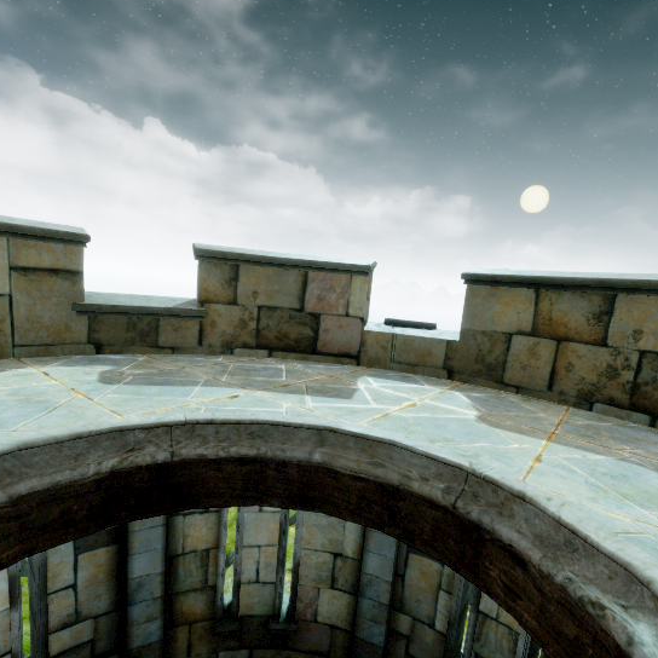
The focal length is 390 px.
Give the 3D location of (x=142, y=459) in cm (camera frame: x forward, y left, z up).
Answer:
(252, 122, -86)

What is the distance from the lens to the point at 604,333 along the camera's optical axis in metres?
4.04

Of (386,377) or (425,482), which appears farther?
(386,377)

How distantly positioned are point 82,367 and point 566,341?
210 inches

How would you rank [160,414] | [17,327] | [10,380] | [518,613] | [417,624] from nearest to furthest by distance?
[518,613]
[160,414]
[10,380]
[17,327]
[417,624]

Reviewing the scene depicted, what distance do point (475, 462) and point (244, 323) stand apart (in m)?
3.86

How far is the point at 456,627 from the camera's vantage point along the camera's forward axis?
5206 mm

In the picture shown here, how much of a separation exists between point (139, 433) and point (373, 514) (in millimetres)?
1708

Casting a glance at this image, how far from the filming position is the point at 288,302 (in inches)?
219

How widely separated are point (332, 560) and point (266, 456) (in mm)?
4174

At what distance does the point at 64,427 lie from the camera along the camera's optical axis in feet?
7.97

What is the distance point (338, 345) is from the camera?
5.58 m

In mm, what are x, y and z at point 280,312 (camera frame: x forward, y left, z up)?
(5573, 693, 220)

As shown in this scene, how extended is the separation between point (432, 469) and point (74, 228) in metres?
4.97

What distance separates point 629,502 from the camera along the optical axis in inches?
84.8

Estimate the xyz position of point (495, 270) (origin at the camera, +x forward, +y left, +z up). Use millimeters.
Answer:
(5079, -2189, 758)

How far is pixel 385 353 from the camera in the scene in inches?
215

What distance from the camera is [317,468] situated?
2.82m

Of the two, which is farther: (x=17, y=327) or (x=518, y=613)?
(x=17, y=327)

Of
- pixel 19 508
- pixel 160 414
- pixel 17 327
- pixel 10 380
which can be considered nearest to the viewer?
pixel 19 508

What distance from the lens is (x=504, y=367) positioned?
475 centimetres

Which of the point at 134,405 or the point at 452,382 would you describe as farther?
the point at 452,382

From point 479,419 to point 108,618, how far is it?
580 cm
